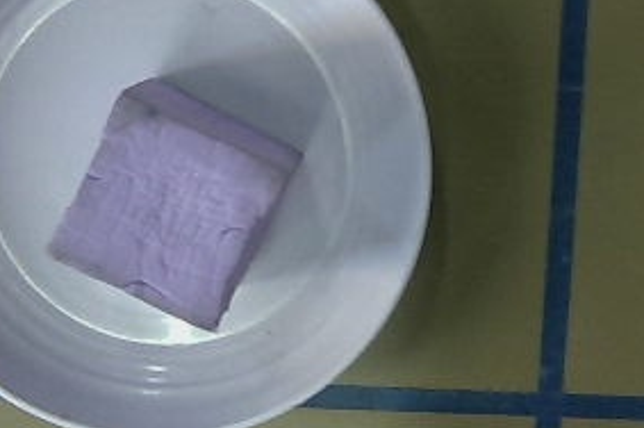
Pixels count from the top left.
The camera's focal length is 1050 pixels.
After flipping this image so left swaps with right, is the purple block at x=169, y=212 on the right or left? right
One statement says the purple block at x=169, y=212 is right of the image centre; another says it is left. Which should be rejected, the first or the second? the first
